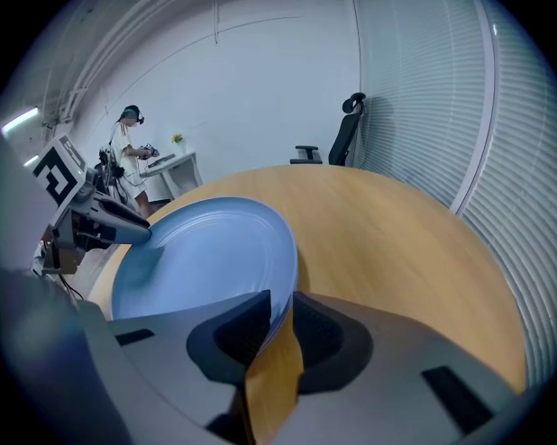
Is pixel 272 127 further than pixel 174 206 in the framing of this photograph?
Yes

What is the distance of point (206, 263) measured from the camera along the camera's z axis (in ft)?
0.521

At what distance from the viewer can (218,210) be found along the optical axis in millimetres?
203

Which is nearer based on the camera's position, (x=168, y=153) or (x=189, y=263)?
(x=189, y=263)

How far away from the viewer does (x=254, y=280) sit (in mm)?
139

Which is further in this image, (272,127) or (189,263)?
(272,127)

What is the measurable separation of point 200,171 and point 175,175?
413 mm

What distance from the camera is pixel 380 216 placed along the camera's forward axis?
264 millimetres

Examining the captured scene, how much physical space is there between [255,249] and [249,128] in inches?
66.78

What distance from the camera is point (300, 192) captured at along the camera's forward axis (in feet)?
1.202

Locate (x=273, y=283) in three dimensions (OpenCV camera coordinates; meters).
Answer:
(-0.005, 0.061, 0.130)

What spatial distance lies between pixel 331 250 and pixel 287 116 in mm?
1606

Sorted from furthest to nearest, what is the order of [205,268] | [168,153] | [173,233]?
1. [168,153]
2. [173,233]
3. [205,268]

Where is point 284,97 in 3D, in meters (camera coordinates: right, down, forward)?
(0.058, -1.317, 1.150)

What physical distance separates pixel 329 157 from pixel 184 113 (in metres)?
1.864

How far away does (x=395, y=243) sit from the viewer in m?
0.201

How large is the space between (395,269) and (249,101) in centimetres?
181.4

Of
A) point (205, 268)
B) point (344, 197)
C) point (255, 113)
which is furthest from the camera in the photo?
point (255, 113)

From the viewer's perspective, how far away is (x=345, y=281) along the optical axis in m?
0.163

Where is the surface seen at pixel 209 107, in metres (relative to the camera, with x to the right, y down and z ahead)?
(-0.817, -1.361, 1.241)

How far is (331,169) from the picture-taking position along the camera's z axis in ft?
1.680

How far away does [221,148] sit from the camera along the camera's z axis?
5.104 feet
